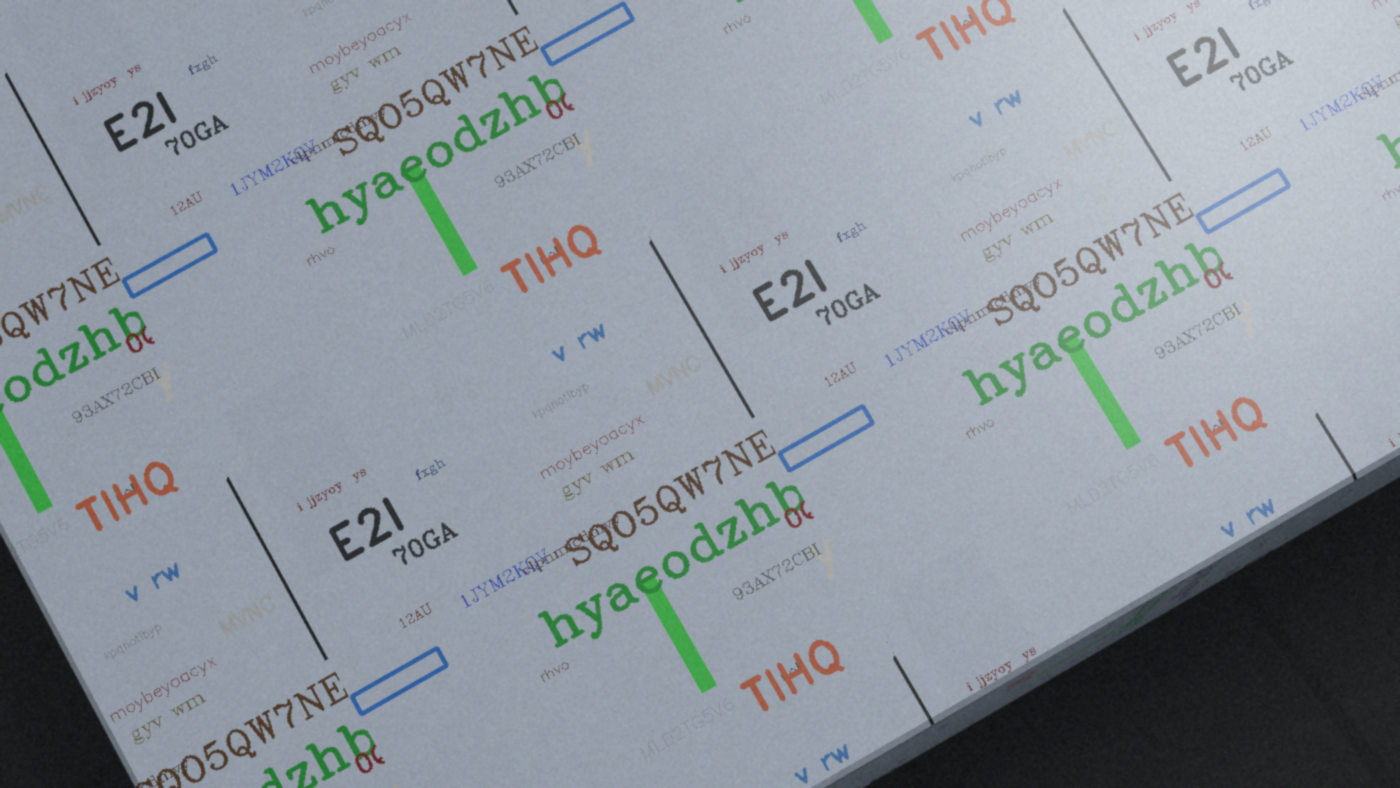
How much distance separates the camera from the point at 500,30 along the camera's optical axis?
0.422 metres

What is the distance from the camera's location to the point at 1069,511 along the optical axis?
407mm

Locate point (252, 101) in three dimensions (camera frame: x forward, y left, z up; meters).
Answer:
(0.421, 0.061, 0.040)

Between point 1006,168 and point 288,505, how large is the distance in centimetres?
10.6

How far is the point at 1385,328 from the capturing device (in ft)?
1.347

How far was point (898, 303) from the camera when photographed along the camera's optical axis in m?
0.413

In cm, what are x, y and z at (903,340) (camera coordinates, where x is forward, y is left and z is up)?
(41.2, -2.7, 0.7)

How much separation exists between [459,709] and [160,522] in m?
0.047

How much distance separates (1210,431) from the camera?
1.341 feet

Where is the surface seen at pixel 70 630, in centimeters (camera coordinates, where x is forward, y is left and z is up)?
(40.7, 8.3, -3.1)

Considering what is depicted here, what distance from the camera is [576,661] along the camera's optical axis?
15.94 inches

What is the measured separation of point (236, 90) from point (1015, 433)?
0.379 ft

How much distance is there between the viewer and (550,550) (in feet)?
1.338

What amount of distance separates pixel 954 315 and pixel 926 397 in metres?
0.012

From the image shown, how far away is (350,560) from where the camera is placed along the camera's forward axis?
1.340ft

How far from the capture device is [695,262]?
41.5 centimetres

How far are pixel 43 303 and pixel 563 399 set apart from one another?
0.235ft

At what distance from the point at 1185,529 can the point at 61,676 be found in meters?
0.172
